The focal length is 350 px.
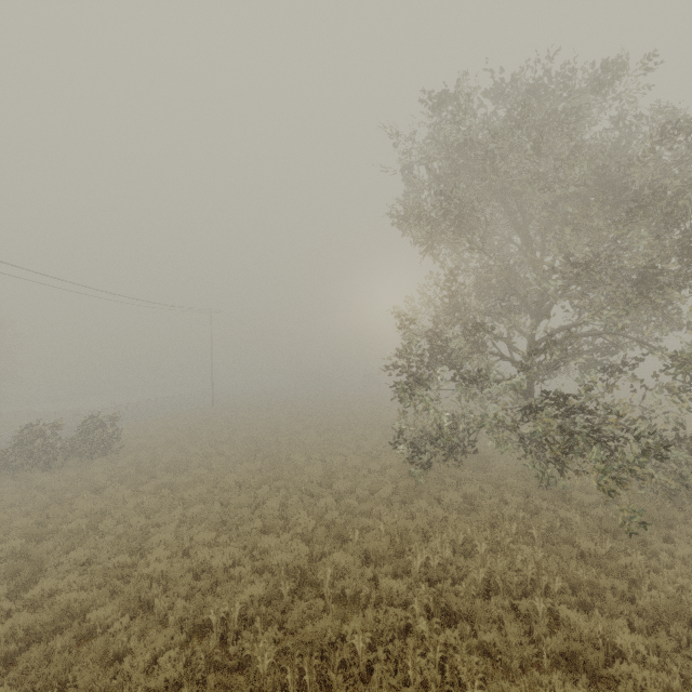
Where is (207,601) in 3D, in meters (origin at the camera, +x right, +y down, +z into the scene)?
(-2.93, 5.40, 7.30)

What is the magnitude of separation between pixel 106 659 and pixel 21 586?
14.0ft

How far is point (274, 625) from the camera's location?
22.9ft

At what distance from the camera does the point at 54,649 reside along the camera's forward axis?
6.64m

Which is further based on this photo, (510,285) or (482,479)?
(482,479)

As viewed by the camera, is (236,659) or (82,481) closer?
(236,659)

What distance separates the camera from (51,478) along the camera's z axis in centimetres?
1620

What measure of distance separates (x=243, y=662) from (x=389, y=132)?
48.9ft

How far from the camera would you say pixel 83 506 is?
12570mm

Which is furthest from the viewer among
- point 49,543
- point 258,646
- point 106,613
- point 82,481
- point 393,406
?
point 393,406

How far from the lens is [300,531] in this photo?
34.0ft

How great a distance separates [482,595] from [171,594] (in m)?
7.06

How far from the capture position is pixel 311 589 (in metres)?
7.88

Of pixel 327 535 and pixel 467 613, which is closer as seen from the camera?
pixel 467 613

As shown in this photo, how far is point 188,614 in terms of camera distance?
713 cm

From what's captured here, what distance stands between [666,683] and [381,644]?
4392mm

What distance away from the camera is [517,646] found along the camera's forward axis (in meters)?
6.04

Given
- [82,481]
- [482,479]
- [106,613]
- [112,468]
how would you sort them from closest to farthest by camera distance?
1. [106,613]
2. [482,479]
3. [82,481]
4. [112,468]

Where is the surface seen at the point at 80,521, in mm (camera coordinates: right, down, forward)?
(-8751, 5792, 11406)

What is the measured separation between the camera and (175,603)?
25.1ft
